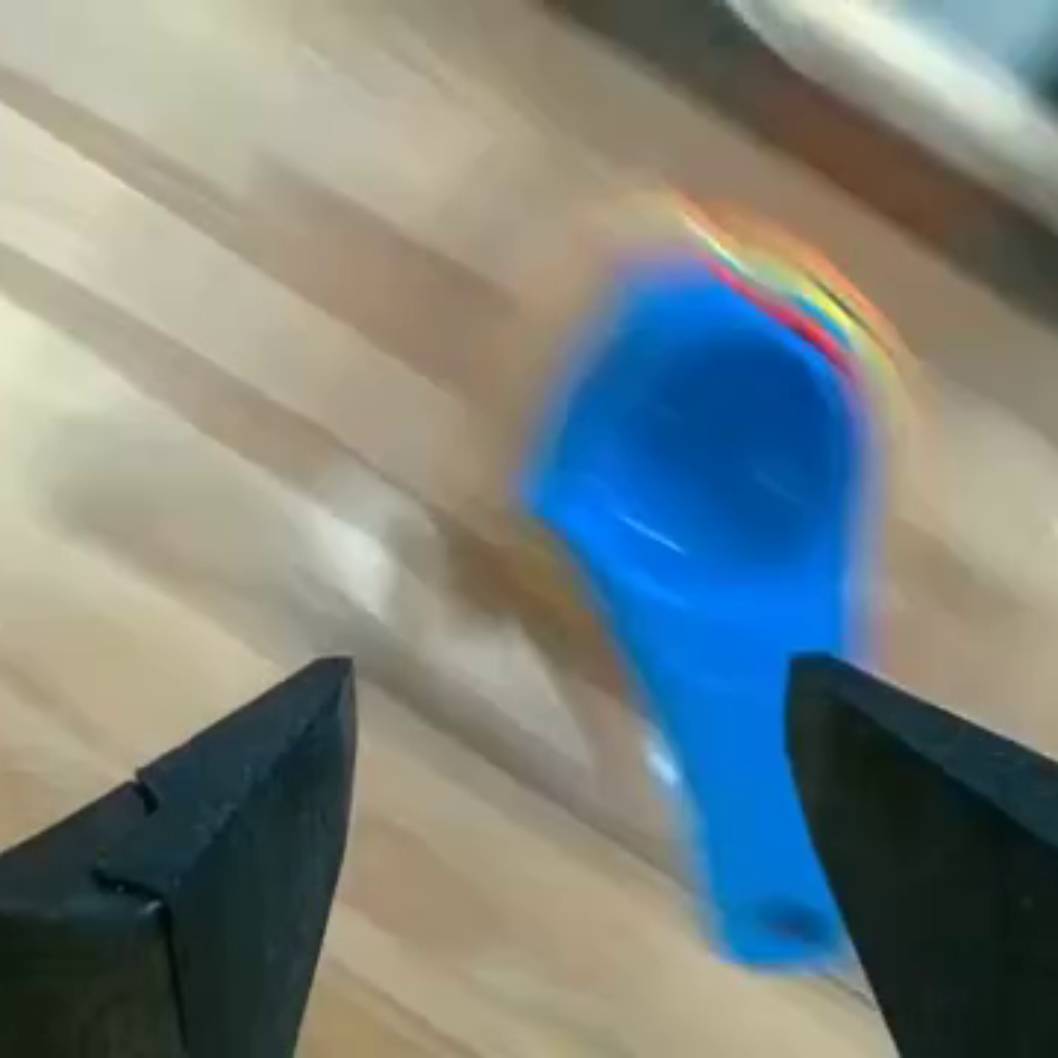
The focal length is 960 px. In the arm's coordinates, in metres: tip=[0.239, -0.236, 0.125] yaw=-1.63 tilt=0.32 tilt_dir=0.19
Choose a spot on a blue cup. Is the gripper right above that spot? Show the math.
Blue cup: at (712, 559)
Where the gripper would land: (575, 582)
Error right in the picture ≈ 0.034 m
Error up in the picture ≈ 0.006 m
Picture right, in the arm's axes = (cos(yaw), sin(yaw)) = (cos(-1.63), sin(-1.63)) = (-0.059, -0.998)
Picture up, in the arm's axes = (-sin(yaw), cos(yaw)) = (0.998, -0.059)
Move = error right · picture right + error up · picture up = 0.034 · (-0.059, -0.998) + 0.006 · (0.998, -0.059) = (0.004, -0.034) m
Target = tip + move = (0.239, -0.236) + (0.004, -0.034) = (0.243, -0.270) m
Distance to move = √(0.004² + (-0.034)²) = 0.034 m
Lined up (within 0.02 m)? 0.034 ≥ 0.02, so no
